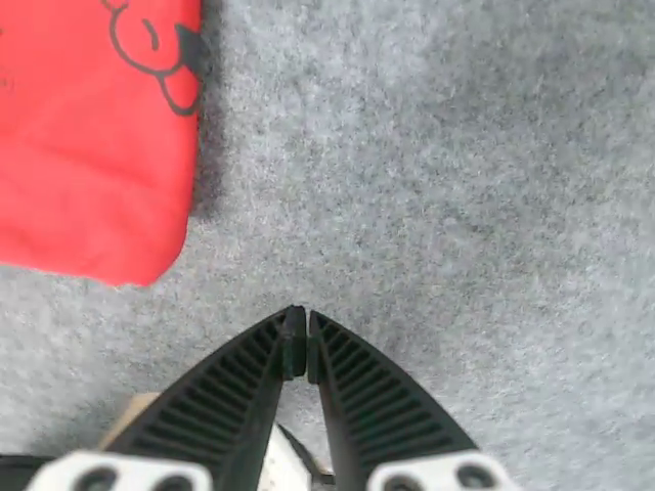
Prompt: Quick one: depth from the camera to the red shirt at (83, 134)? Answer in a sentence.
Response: The distance between the lens and the red shirt at (83, 134) is 19.9cm.

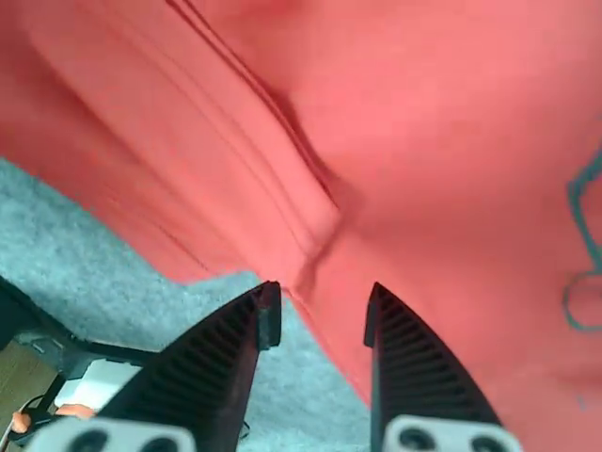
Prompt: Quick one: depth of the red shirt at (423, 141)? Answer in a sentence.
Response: The distance between the lens and the red shirt at (423, 141) is 13.3cm.

